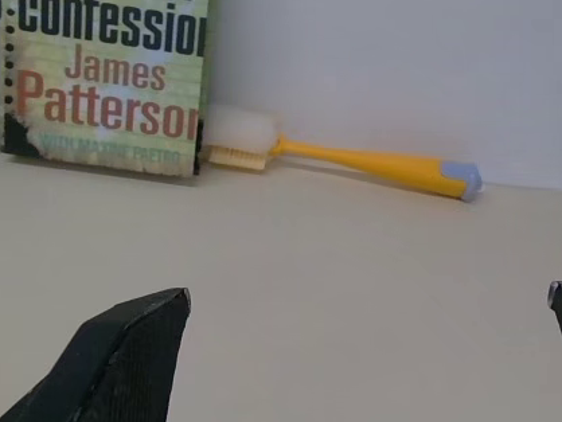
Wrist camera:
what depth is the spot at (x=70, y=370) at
About 7.0 cm from the camera.
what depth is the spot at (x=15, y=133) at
About 48.2 cm from the camera.
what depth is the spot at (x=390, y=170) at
About 52.5 cm from the camera.
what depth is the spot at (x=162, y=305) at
About 9.1 cm from the camera.
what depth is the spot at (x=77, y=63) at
About 46.3 cm from the camera.
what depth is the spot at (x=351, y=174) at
About 53.9 cm from the camera.
